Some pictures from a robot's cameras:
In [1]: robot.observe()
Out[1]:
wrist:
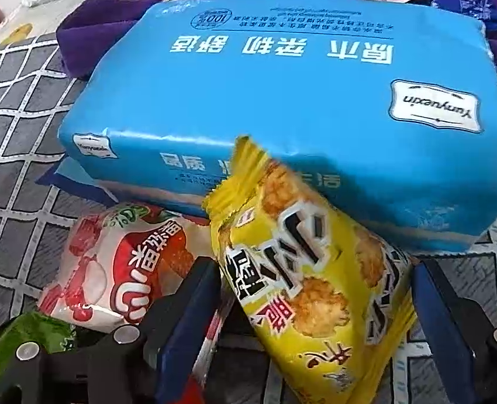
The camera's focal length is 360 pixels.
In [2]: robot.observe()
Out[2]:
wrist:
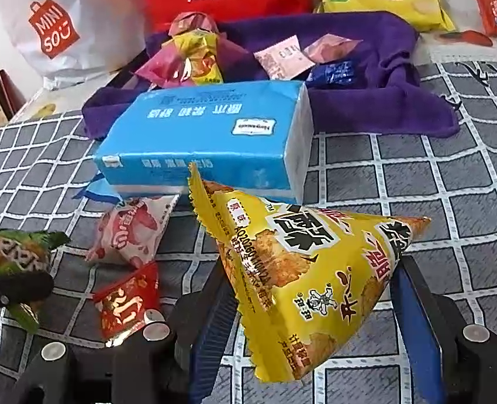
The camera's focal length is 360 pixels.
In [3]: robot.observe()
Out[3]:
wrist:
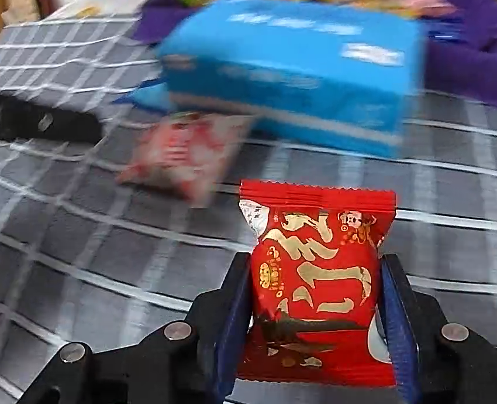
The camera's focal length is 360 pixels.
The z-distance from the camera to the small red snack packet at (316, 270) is 102 mm.
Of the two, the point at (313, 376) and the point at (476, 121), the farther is the point at (476, 121).
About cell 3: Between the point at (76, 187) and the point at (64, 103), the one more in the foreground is the point at (76, 187).
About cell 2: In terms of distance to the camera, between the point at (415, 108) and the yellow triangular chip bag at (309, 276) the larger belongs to the point at (415, 108).
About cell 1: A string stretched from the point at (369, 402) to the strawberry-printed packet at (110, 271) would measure 95 mm.
